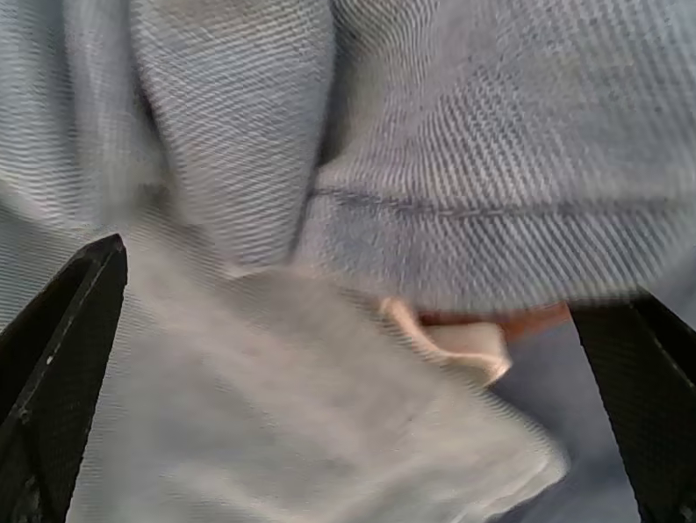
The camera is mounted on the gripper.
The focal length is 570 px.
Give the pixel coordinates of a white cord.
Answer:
I don't see any white cord in this image.
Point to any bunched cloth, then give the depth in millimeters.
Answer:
(282,382), 176 millimeters
